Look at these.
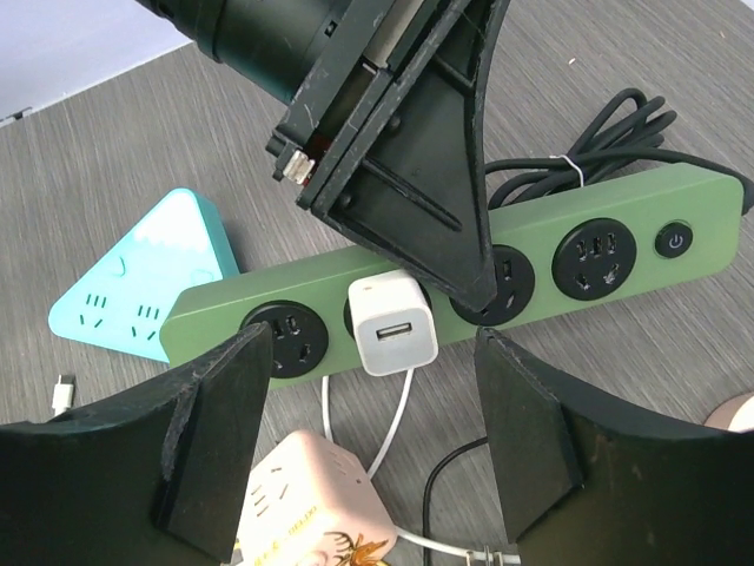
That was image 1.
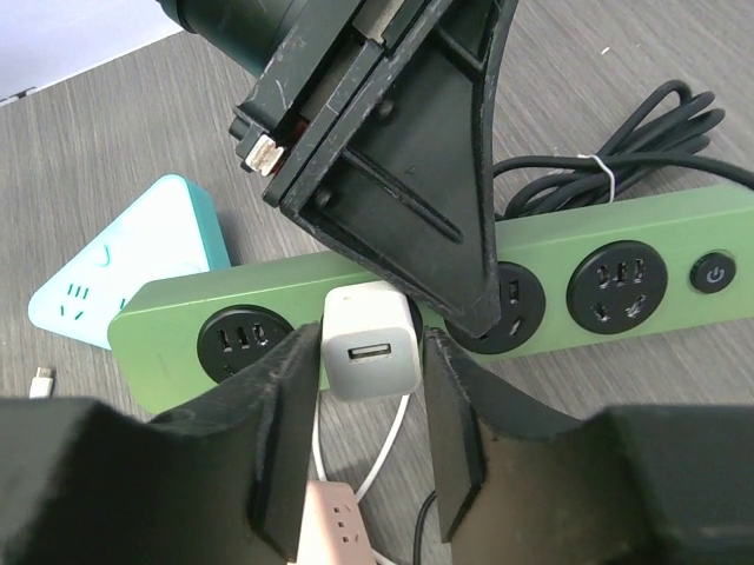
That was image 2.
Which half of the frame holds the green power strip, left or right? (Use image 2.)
right

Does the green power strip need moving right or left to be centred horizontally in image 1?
left

